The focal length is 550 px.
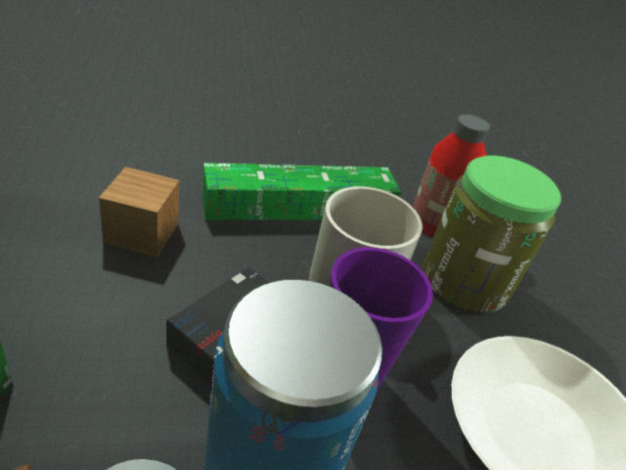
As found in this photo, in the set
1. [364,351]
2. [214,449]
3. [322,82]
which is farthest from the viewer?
[322,82]

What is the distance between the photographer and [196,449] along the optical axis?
348 mm

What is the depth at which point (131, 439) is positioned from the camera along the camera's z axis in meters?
0.35

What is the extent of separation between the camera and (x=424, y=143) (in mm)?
718

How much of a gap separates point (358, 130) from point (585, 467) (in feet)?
1.52

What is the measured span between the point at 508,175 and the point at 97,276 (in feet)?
1.13

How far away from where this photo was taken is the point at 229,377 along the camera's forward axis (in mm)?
230

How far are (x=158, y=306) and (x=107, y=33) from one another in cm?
54.4

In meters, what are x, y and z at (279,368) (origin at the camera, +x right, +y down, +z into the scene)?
(-0.014, 0.054, 0.222)

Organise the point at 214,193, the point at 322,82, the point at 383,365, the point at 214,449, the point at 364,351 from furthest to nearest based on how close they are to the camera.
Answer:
the point at 322,82, the point at 214,193, the point at 383,365, the point at 214,449, the point at 364,351

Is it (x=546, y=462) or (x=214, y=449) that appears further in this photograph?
(x=546, y=462)

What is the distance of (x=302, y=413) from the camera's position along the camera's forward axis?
0.22 meters

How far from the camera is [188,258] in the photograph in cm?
47.9

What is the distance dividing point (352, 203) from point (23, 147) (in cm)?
34.5

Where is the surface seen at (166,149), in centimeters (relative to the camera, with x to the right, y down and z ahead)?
(-16.0, -9.4, 60.2)

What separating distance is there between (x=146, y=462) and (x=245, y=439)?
0.256 feet

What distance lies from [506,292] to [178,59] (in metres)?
0.56

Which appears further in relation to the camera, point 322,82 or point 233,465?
point 322,82

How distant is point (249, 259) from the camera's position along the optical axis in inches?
19.32

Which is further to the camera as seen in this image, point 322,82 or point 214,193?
point 322,82

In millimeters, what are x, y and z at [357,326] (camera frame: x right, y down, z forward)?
(20, 41, 247)

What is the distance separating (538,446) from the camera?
39.0 centimetres

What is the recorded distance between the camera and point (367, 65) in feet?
2.92
